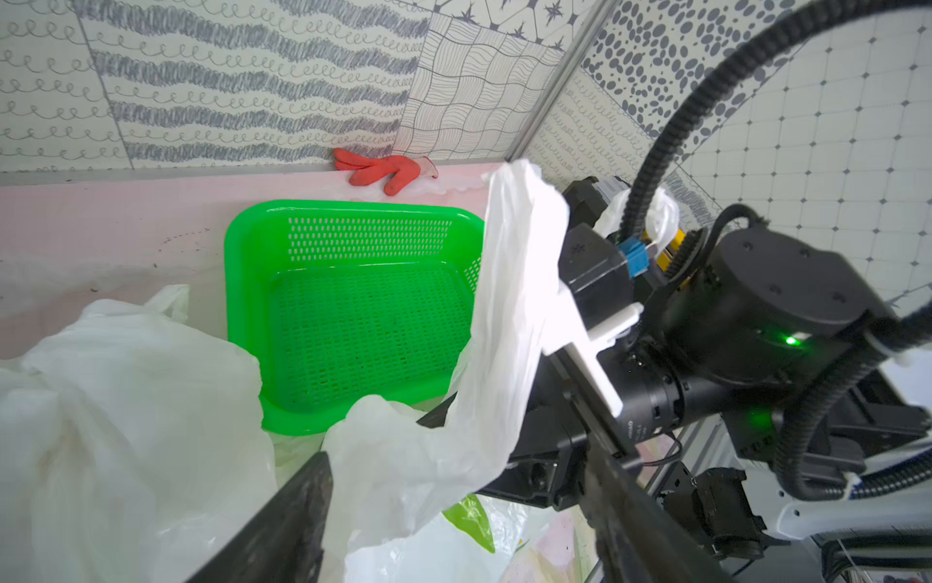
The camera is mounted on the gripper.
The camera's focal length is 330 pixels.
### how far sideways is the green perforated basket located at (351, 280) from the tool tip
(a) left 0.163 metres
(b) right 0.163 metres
(a) left 0.163 metres

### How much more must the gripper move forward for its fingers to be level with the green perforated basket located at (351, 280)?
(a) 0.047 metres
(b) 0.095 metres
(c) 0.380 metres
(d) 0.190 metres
(c) 0.380 metres

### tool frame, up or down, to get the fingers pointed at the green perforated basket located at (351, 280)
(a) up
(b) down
(b) down

